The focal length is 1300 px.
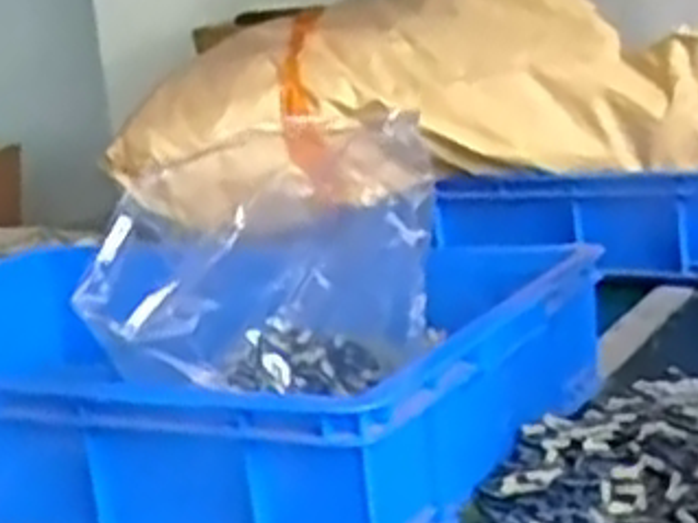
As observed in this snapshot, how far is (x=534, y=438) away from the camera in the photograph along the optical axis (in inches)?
35.57

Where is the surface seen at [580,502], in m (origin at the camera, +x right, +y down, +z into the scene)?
(0.146, 0.152, 0.816)

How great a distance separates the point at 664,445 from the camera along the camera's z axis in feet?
2.866

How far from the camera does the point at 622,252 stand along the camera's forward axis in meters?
1.377

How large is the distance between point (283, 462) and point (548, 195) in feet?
2.366

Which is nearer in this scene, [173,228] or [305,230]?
[305,230]

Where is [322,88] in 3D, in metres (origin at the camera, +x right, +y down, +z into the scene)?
(-0.028, -0.187, 1.412)

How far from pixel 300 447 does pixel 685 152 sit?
2.703ft

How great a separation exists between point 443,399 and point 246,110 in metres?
0.742

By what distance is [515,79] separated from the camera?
1.425 m

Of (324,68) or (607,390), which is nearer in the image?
(607,390)

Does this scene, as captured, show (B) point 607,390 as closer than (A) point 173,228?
Yes

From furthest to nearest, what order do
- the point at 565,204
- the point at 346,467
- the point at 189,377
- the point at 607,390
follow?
1. the point at 565,204
2. the point at 607,390
3. the point at 189,377
4. the point at 346,467

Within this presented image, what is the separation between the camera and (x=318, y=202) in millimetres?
855

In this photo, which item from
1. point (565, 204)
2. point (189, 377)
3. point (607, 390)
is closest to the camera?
point (189, 377)

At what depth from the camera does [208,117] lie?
4.529 ft

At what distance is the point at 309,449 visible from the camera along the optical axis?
72.3cm

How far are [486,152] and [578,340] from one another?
44.8 centimetres

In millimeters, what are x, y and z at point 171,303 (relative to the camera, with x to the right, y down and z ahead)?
(-111, 26, 815)

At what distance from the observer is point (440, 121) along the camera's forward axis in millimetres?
1449

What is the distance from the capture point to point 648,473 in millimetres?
836

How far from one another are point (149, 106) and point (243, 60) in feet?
0.445

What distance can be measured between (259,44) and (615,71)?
396mm
